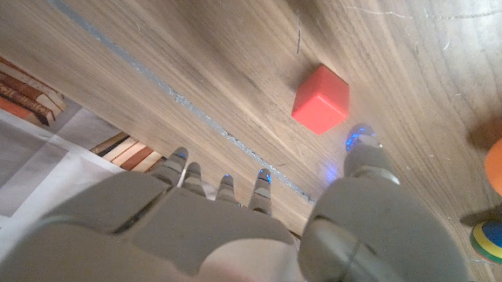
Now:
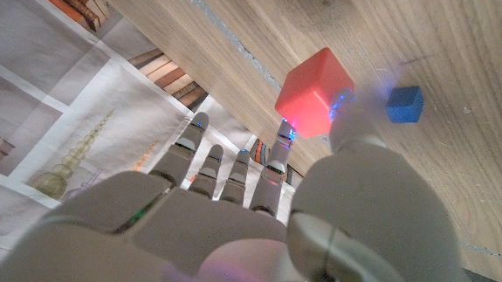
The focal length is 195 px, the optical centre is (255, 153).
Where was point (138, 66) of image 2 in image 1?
[101, 154]
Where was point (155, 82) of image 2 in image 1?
[121, 166]
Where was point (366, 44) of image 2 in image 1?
[335, 132]
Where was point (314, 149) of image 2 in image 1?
[292, 202]
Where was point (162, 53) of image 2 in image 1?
[128, 136]
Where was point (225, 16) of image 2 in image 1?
[211, 112]
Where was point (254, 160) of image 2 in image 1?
hidden
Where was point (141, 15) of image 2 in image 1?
[109, 107]
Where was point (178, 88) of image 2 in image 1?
[147, 167]
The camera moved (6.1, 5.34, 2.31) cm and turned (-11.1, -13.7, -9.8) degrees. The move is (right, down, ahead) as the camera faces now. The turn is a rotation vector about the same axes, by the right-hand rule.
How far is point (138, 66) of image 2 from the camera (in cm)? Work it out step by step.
In image 1: (101, 154)
Lens distortion: small, but non-square pixels can throw off triangulation
Depth by eye: about 46.4 cm
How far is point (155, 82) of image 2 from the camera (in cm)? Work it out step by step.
In image 1: (121, 166)
Lens distortion: small, but non-square pixels can throw off triangulation
Depth by eye: about 49.2 cm
